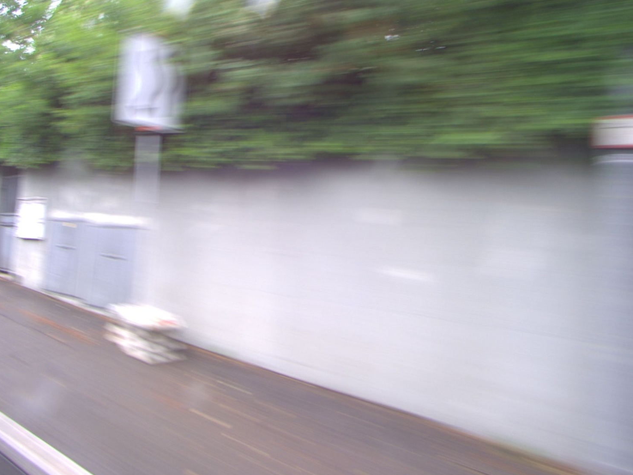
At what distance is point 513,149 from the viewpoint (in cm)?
332

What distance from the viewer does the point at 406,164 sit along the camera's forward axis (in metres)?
4.01

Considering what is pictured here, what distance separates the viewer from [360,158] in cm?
420

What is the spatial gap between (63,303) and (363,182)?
208 inches

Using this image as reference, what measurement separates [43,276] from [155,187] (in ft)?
10.5

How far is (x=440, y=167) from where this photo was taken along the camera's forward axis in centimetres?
383

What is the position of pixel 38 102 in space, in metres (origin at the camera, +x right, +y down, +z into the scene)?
(-3.90, -1.83, 5.70)

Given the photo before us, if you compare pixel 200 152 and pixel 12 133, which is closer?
pixel 200 152

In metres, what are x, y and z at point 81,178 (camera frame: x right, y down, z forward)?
(-3.83, -0.93, 6.64)

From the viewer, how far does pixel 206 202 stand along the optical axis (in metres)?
5.17

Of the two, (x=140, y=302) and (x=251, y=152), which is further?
(x=140, y=302)

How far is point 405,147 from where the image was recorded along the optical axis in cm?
386

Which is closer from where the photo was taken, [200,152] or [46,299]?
[200,152]

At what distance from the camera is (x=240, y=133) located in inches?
184

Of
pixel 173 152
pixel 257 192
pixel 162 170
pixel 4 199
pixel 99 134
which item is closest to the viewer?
pixel 257 192

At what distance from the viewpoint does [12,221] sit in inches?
320

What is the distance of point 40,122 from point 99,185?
137 cm

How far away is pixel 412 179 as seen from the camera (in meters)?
3.96

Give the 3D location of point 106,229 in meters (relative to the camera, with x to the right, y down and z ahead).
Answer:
(-3.19, -0.12, 6.19)

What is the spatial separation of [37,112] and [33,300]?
2.80 m

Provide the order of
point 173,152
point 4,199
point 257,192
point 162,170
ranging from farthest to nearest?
point 4,199 → point 162,170 → point 173,152 → point 257,192

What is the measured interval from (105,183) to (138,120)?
80.7 inches

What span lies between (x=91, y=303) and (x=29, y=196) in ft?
9.84
